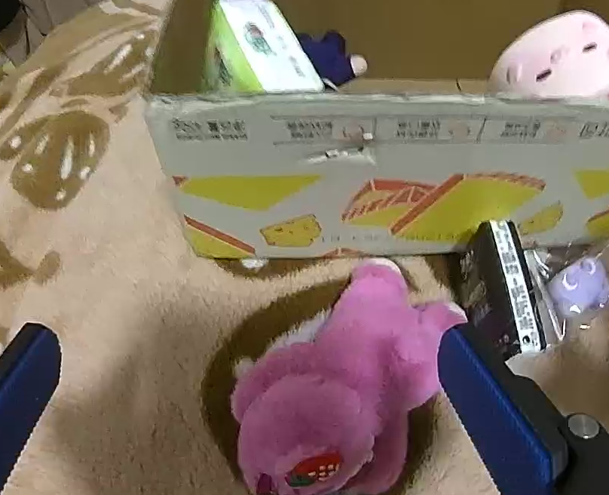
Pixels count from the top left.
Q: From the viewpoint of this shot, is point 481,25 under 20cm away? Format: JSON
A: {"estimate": false}
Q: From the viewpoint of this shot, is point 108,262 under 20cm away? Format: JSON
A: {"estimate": false}
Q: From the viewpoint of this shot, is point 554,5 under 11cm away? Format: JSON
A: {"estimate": false}
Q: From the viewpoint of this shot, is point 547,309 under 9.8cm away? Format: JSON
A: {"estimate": false}
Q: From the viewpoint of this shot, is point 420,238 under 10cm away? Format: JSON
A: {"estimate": false}
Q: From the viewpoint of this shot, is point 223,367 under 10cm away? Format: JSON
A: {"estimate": false}
